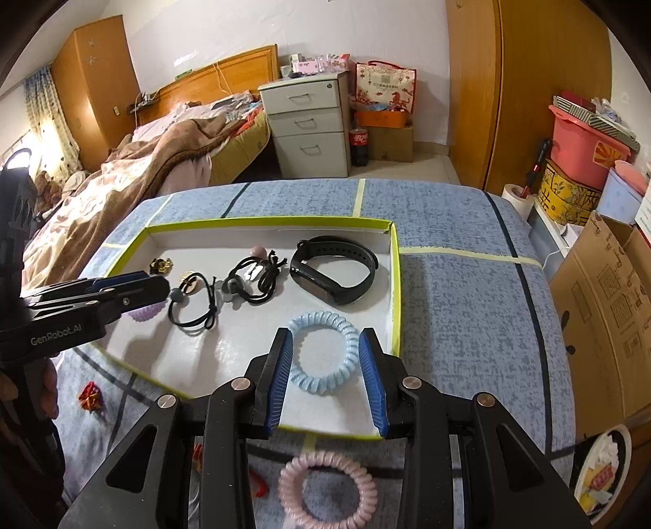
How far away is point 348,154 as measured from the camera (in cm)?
126.7

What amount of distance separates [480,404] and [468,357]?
0.09 meters

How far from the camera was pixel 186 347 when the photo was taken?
0.546ft

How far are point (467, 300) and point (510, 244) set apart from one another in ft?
0.30

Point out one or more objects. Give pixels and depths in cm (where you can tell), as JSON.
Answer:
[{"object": "tray", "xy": [269, 221], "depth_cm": 20.8}, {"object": "blue coil band", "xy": [323, 352]}]

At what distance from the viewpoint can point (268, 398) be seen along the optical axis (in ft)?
0.24

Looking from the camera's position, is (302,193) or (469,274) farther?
(302,193)

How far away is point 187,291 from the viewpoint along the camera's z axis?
201 mm

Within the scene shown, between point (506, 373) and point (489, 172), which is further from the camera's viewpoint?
point (489, 172)

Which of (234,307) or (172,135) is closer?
(234,307)

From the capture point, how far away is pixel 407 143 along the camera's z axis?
4.169 ft

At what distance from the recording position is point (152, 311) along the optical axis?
190mm

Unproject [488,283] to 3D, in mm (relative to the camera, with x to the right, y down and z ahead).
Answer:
(131, 7, 168)

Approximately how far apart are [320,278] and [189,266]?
14.4 cm

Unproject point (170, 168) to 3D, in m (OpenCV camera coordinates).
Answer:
(-0.482, -0.331, 0.629)

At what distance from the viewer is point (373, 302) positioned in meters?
0.17

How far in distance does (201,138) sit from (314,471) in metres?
1.19

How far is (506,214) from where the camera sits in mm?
216
